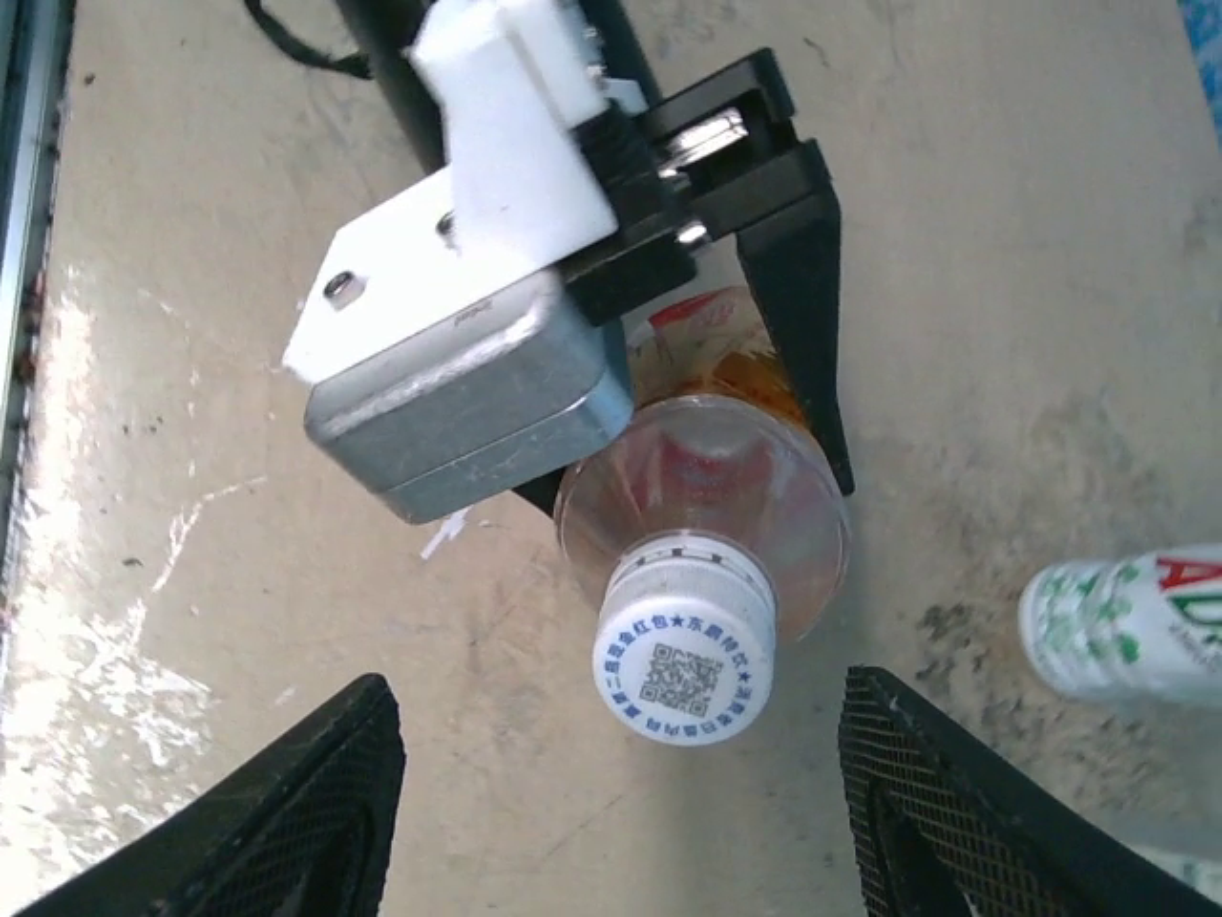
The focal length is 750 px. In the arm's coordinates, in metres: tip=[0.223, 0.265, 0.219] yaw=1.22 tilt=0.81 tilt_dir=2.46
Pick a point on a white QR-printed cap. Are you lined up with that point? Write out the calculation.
White QR-printed cap: at (684, 644)
Going straight down, the gripper lands at: (448, 679)
Offset right in the image: about 0.015 m
Offset up in the image: about 0.008 m
Image right, in the arm's axes = (cos(yaw), sin(yaw)) = (cos(1.22), sin(1.22)) = (0.344, 0.939)
Image up, in the arm's axes = (-sin(yaw), cos(yaw)) = (-0.939, 0.344)
Move = offset right * image right + offset up * image up = 0.015 * (0.344, 0.939) + 0.008 * (-0.939, 0.344) = (-0.002, 0.017) m
New position = tip + move = (0.223, 0.265) + (-0.002, 0.017) = (0.221, 0.282) m
Length of the move = sqrt((-0.002)^2 + 0.017^2) = 0.017 m
Lined up (within 0.02 m)? 0.017 < 0.02, so yes
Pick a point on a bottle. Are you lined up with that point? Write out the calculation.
Bottle: at (701, 530)
Going straight down, the gripper lands at: (448, 679)
Offset right in the image: about 0.023 m
Offset up in the image: about 0.028 m
Image right, in the arm's axes = (cos(yaw), sin(yaw)) = (cos(1.22), sin(1.22)) = (0.344, 0.939)
Image up, in the arm's axes = (-sin(yaw), cos(yaw)) = (-0.939, 0.344)
Move = offset right * image right + offset up * image up = 0.023 * (0.344, 0.939) + 0.028 * (-0.939, 0.344) = (-0.018, 0.031) m
New position = tip + move = (0.223, 0.265) + (-0.018, 0.031) = (0.205, 0.296) m
Length of the move = sqrt((-0.018)^2 + 0.031^2) = 0.036 m
Lined up (within 0.02 m)? 0.036 >= 0.02, so no
